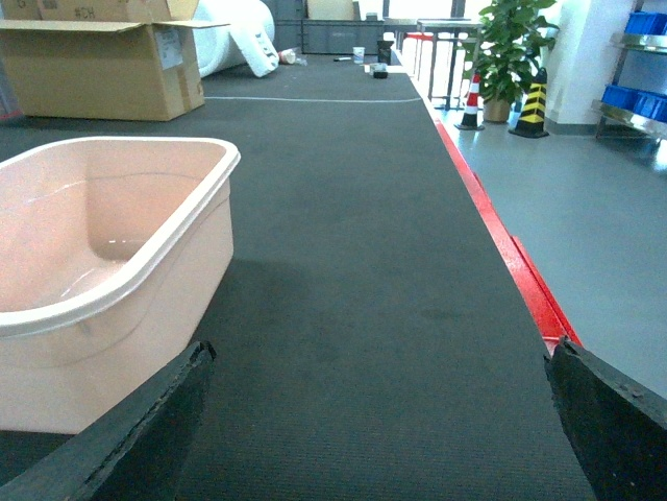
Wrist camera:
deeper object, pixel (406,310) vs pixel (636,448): pixel (406,310)
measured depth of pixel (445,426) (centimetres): 34
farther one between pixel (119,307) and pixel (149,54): pixel (149,54)
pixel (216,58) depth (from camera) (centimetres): 178
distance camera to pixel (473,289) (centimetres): 50
